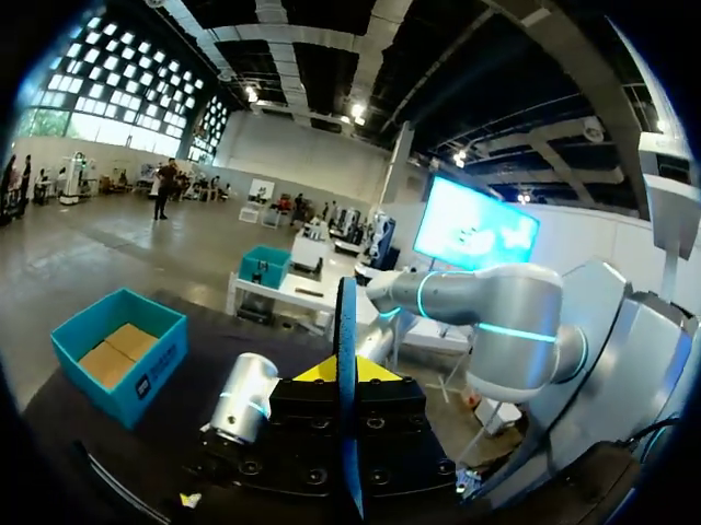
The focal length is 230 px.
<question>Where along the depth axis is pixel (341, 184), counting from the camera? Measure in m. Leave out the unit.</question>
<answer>8.11</answer>
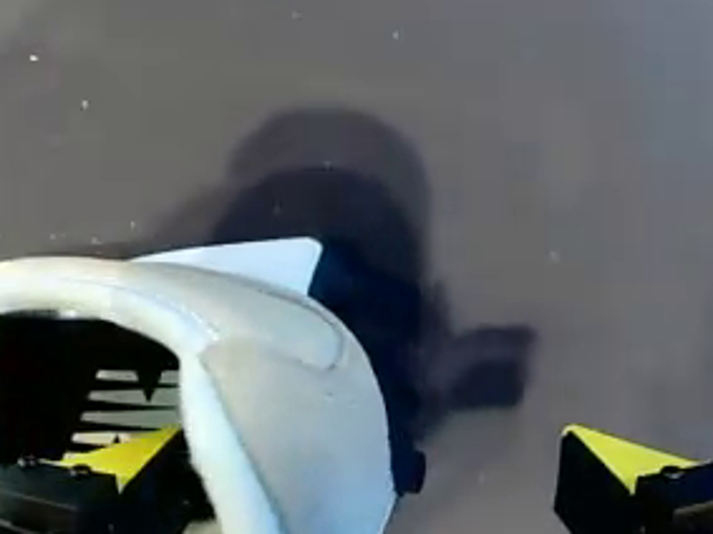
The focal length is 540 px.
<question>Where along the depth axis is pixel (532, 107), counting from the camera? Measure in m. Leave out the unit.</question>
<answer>0.18</answer>
